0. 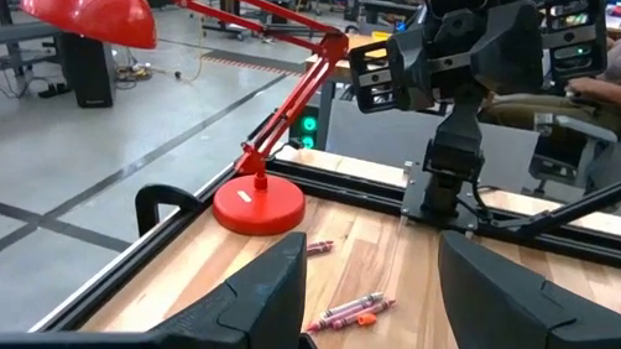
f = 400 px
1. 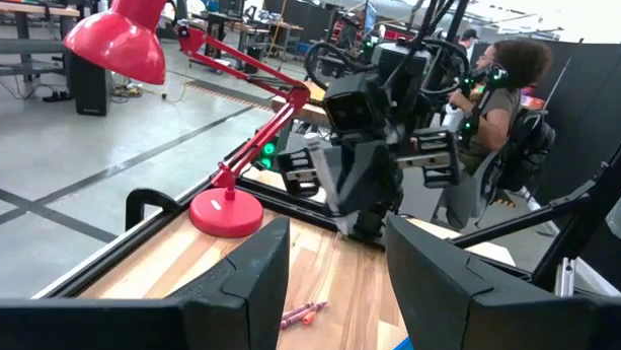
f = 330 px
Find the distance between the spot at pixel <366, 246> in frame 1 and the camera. 701 mm
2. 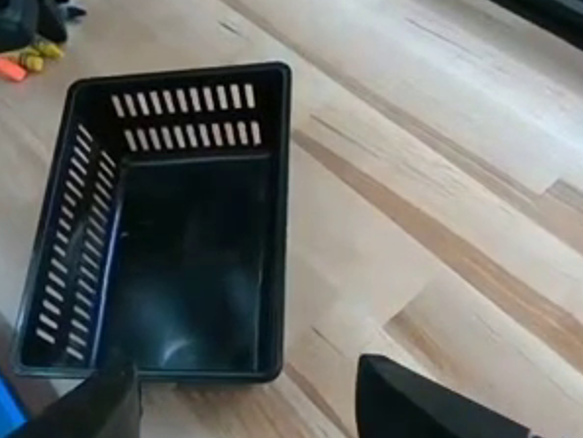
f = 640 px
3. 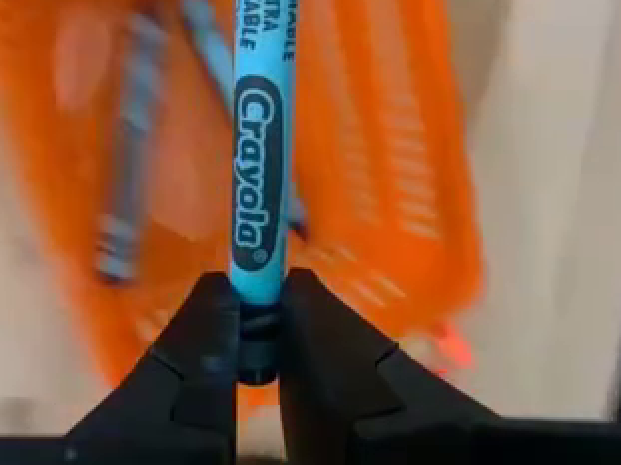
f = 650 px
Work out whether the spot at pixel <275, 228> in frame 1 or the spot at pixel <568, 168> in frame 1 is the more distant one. the spot at pixel <568, 168> in frame 1
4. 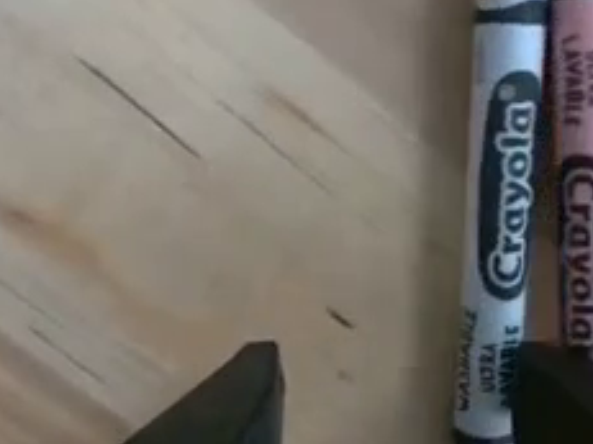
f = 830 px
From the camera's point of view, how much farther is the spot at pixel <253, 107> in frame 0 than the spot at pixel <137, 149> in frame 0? 900 mm
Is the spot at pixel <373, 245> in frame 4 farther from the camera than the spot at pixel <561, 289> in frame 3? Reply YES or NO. NO
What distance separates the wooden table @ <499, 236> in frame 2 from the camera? 316 mm
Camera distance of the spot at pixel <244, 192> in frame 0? 668 mm
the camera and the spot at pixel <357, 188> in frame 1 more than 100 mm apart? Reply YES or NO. YES
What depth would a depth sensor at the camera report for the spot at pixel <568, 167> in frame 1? 3162 mm
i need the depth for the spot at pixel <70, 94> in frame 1 3422 mm
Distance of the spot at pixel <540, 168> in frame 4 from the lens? 109 mm
